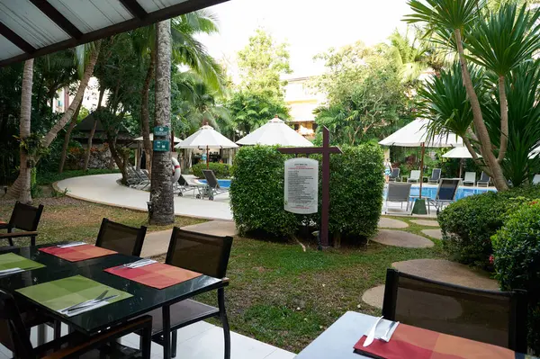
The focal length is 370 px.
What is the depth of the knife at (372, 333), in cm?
153.8
